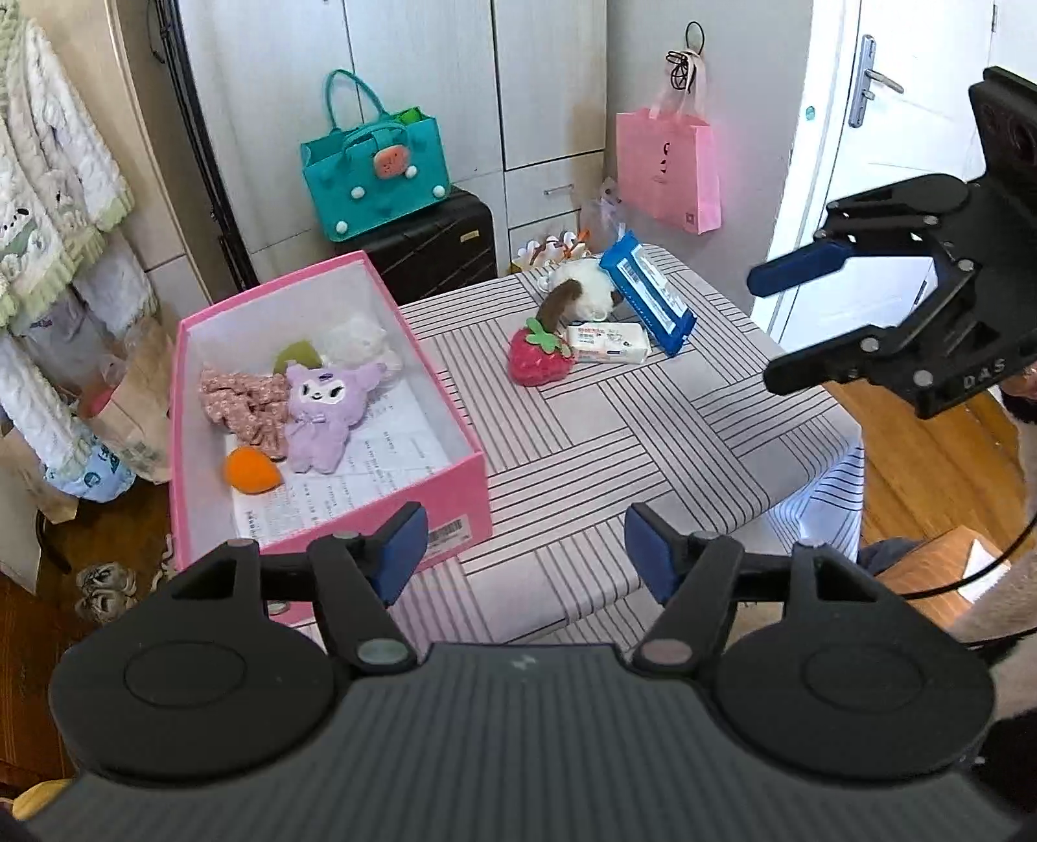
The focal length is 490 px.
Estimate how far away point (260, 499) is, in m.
0.373
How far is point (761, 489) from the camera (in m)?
0.374
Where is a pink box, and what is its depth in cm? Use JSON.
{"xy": [464, 482], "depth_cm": 28.3}
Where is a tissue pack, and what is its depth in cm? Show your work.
Position in the image: (608, 343)
Edge pixels: (567, 342), (649, 343)
Size in the image = √((649 - 567)² + (343 - 342)²) = 82 px
Actual size ≈ 8.3 cm
Depth = focal length · actual size / size in the image = 490 · 8.3 / 82 = 49.6 cm
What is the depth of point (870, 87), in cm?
65.3
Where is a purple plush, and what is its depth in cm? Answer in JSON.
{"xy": [323, 415], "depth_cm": 39.4}
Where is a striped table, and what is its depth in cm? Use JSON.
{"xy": [648, 440], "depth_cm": 41.6}
